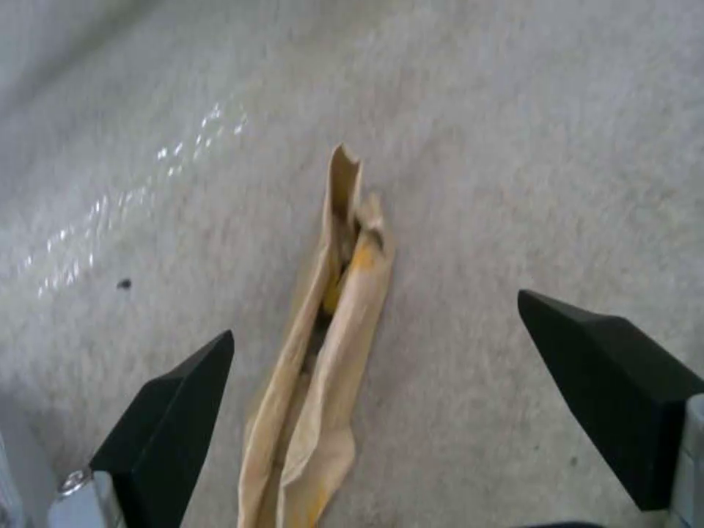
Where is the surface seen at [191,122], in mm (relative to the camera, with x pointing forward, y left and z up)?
(344, 153, 97)

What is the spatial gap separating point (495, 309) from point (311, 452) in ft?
0.491

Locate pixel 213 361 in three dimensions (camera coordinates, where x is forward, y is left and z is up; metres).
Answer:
(0.112, 0.043, -0.024)

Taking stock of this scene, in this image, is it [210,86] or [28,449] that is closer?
[28,449]

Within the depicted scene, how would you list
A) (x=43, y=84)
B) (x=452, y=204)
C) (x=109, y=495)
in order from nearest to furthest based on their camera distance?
(x=109, y=495) < (x=452, y=204) < (x=43, y=84)

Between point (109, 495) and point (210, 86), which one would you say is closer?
point (109, 495)

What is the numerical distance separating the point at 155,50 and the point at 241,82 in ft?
0.365

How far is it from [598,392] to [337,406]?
0.484ft

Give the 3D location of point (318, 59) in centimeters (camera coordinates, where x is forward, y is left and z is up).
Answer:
(35.1, 3.2, 14.5)

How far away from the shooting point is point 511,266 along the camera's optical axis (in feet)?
0.875

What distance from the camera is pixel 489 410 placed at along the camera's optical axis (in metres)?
0.239

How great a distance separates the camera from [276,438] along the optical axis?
0.684ft

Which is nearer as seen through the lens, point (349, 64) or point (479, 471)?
point (479, 471)

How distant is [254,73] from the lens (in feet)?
1.161

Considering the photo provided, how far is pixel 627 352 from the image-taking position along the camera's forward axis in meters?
0.086

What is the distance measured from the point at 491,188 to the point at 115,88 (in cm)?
37.6

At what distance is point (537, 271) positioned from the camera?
26.4 centimetres

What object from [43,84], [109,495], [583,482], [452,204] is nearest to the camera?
[109,495]

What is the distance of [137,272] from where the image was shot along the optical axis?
300 mm

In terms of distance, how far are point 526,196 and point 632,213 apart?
0.076 metres

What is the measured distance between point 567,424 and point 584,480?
2.5 centimetres

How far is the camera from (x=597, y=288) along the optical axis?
255 mm

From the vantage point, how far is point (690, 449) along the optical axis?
0.069 m
